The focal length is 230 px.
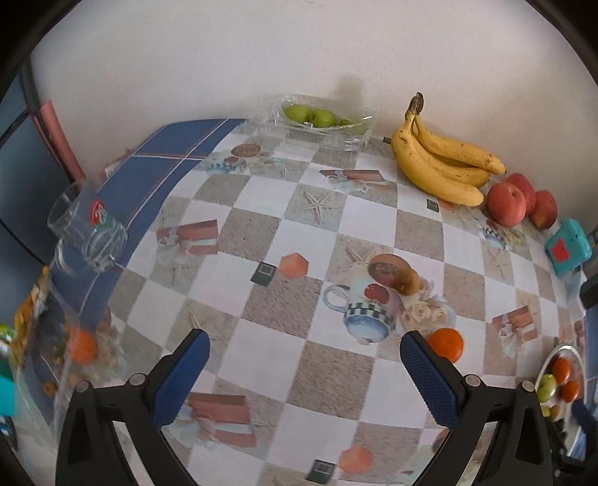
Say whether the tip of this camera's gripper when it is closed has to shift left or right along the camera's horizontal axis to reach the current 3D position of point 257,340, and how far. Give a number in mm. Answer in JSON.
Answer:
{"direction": "left", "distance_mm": 41}

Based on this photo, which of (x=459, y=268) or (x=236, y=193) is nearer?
(x=459, y=268)

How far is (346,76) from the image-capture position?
0.297 m

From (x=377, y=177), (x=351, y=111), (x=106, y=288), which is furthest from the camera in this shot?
(x=351, y=111)

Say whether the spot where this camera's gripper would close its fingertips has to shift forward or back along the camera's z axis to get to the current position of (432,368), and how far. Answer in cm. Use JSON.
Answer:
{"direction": "back", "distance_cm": 5.7}

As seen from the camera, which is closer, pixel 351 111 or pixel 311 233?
pixel 311 233

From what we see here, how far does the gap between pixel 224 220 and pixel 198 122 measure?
1.185ft

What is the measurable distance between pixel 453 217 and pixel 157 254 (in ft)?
1.297

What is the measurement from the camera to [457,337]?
16.5 centimetres

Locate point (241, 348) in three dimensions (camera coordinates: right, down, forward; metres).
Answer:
(-0.056, 0.078, 0.196)

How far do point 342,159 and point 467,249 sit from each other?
226 mm

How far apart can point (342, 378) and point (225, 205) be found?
0.787 feet

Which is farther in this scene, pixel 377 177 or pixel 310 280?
pixel 377 177

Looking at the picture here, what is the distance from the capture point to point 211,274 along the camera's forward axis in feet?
0.762

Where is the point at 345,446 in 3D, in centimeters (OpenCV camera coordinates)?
(3.7, 15.8, 14.9)

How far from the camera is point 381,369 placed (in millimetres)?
184

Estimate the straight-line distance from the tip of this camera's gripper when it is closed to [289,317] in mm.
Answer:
82

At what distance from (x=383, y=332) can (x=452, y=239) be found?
15.7 cm

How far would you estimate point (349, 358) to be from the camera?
0.191 m

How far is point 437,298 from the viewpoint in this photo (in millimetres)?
215

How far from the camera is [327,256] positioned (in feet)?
0.793

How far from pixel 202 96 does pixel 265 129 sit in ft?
0.658

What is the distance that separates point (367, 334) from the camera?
0.201 m

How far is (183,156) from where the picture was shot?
35.2 cm

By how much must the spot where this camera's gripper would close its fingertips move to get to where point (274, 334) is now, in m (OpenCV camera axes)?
(-0.025, 0.030, 0.072)

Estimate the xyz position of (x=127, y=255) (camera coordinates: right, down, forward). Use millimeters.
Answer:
(-239, -11, 247)

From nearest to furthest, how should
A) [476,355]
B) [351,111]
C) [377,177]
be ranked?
[476,355]
[377,177]
[351,111]
